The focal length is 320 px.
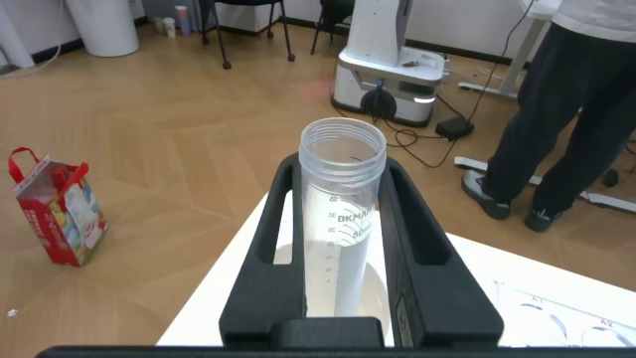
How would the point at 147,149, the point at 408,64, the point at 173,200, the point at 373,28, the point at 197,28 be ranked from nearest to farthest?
the point at 173,200 < the point at 147,149 < the point at 373,28 < the point at 408,64 < the point at 197,28

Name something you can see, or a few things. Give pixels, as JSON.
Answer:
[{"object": "tube", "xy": [343, 229]}]

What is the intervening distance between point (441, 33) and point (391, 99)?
4.947 ft

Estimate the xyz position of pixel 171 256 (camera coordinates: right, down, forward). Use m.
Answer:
(-0.482, 0.266, 1.091)

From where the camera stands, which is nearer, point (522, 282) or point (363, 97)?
point (522, 282)

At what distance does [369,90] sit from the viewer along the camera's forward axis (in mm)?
1769

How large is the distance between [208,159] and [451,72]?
1.987 meters

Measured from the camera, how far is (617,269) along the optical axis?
116.9cm

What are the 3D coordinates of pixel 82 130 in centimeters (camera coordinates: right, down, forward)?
(-114.8, -23.6, 159.0)

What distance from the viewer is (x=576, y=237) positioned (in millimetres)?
1273

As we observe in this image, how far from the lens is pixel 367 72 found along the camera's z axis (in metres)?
1.712

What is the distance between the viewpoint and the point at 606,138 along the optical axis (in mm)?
1027

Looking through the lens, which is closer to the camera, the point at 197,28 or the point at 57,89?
the point at 57,89

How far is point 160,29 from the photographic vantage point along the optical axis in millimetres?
2664

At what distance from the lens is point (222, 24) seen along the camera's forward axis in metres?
2.771

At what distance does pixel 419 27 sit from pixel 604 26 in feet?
7.130

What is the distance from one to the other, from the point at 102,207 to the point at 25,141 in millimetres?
672

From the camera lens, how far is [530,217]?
1285mm
